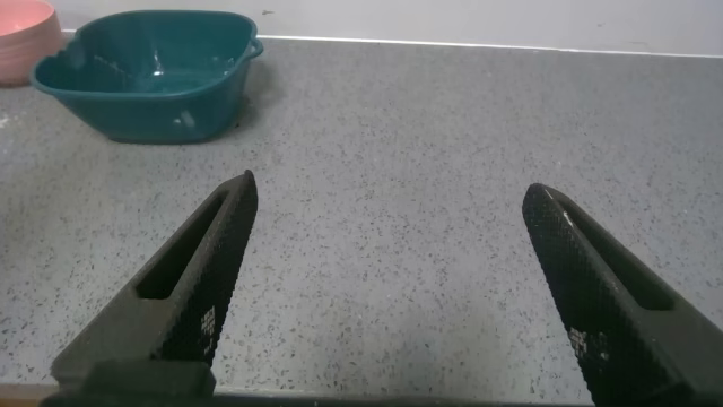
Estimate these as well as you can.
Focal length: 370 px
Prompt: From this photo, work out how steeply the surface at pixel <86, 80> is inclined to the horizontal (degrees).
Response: 76 deg

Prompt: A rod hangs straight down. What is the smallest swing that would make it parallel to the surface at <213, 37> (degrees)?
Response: 15 deg

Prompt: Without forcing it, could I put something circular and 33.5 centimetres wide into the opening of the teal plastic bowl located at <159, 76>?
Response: No

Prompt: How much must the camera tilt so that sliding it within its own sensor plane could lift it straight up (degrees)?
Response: 47 deg

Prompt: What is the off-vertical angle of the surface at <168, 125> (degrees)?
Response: 18 deg

